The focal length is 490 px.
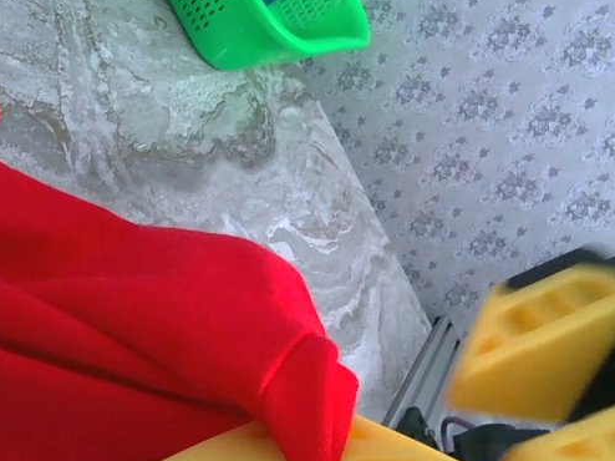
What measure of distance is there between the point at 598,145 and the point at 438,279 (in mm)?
266

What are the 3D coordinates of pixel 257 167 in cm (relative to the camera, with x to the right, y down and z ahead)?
(-4.9, -6.1, 47.9)

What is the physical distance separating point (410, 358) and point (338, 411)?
21.01 inches

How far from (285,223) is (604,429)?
1.264ft

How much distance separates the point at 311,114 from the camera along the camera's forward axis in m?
0.61

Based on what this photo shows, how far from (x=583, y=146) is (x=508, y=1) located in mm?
192

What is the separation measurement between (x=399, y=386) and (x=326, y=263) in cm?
16.3

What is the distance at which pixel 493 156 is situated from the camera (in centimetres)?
63.7

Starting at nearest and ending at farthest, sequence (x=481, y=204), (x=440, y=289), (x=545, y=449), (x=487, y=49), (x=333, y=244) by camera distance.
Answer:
(x=545, y=449)
(x=333, y=244)
(x=487, y=49)
(x=481, y=204)
(x=440, y=289)

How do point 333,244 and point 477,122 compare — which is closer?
point 333,244

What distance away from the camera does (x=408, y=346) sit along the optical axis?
58.9cm

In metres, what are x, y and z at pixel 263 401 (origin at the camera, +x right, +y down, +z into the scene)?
(-0.007, 0.028, 0.079)

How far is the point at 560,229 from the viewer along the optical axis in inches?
24.56

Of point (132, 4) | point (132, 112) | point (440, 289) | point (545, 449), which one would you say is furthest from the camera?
point (440, 289)

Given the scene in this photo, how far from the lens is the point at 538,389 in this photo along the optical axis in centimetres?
14.7

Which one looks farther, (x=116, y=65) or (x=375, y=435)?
(x=116, y=65)

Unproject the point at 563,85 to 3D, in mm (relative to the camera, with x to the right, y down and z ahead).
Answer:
(301, -170, 581)

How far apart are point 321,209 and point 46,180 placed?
306 millimetres

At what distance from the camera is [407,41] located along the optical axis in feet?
2.12

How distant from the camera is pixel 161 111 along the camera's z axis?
0.40 m

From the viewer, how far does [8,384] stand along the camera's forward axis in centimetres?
12.5

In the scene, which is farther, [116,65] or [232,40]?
[232,40]

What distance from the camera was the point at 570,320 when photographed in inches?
5.43
